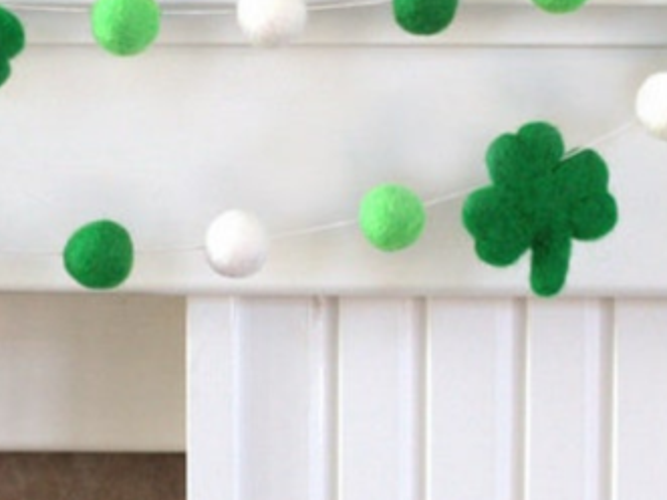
[request] Planning a pinch grasp: is the three-leaf clover shape at (539,204) narrower than the 8.5cm finger gap?
[reply] yes
[request] Tell me the distance between the camera and the three-leaf clover shape at (539,204).
[reply] approximately 87.2cm
